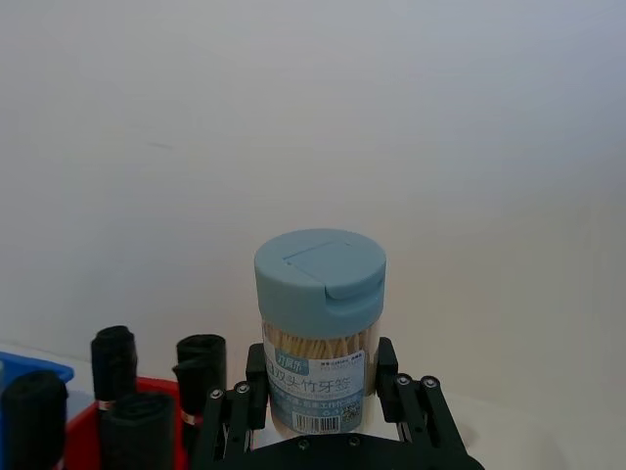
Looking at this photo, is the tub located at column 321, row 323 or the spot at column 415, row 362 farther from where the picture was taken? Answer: the spot at column 415, row 362
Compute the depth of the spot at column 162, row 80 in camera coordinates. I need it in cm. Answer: 49.1 centimetres
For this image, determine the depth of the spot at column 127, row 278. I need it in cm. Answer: 56.6 centimetres
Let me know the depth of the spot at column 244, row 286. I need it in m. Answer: 0.522 metres
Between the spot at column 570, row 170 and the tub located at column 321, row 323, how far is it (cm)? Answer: 40.4 centimetres
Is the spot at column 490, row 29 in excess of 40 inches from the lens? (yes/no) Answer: no
